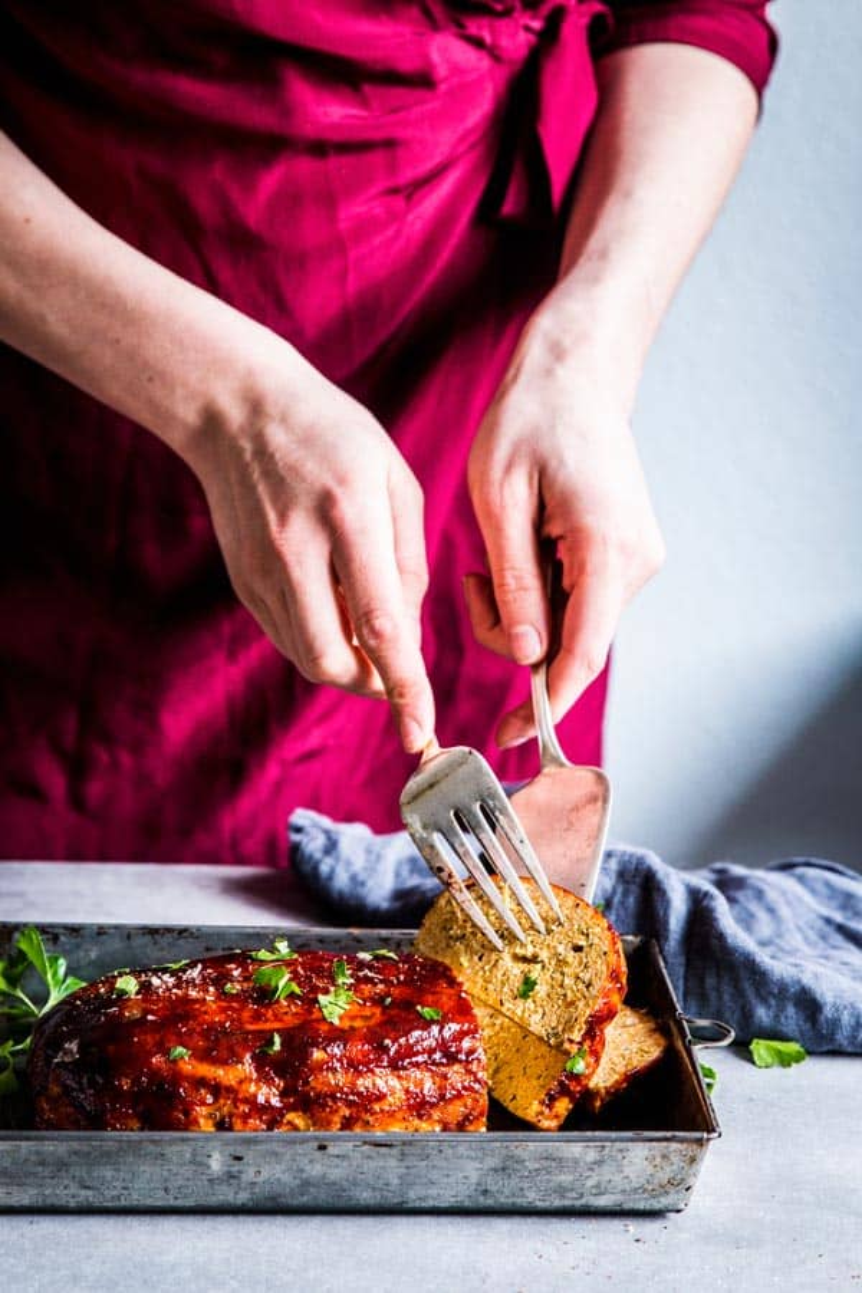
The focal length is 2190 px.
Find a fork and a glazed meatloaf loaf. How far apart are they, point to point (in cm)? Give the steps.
Fork: at (473, 836), depth ≈ 99.9 cm
Glazed meatloaf loaf: at (266, 1045), depth ≈ 84.8 cm
Offset across the image ≈ 10.7 cm
Depth offset = 99.9 - 84.8 = 15.1 cm
Straight-line distance = sqrt(offset across the image^2 + depth offset^2) = sqrt(10.7^2 + 15.1^2) = 18.5 cm
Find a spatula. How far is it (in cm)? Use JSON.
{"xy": [563, 792], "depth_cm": 100.4}
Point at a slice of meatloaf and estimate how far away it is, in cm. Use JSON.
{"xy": [536, 999], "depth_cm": 91.1}
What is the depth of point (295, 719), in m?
1.269
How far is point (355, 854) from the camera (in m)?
1.104
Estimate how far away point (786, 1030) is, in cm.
97.9
